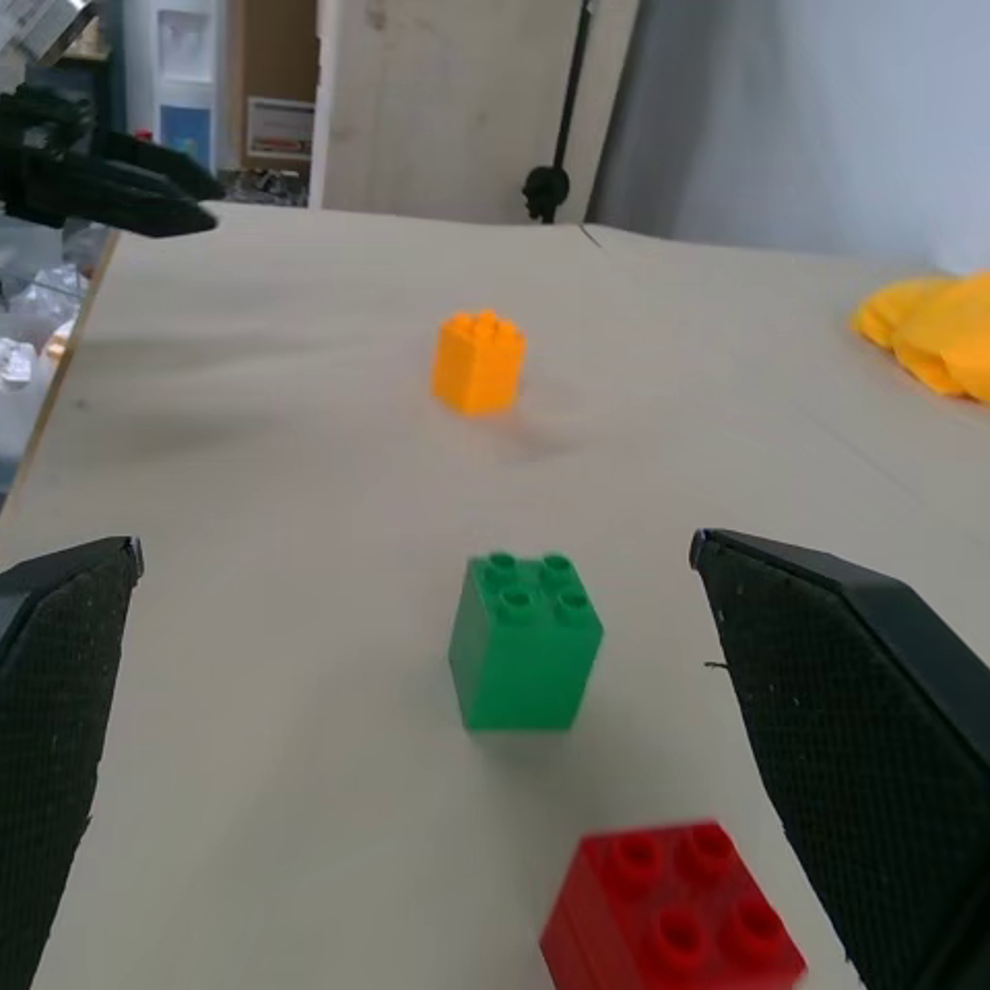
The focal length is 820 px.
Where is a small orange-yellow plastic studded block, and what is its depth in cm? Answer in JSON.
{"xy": [481, 349], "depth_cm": 38.6}
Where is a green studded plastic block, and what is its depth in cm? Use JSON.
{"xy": [526, 638], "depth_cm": 21.8}
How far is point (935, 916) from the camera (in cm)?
6.3
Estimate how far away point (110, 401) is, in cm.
36.7
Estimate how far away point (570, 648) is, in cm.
22.1
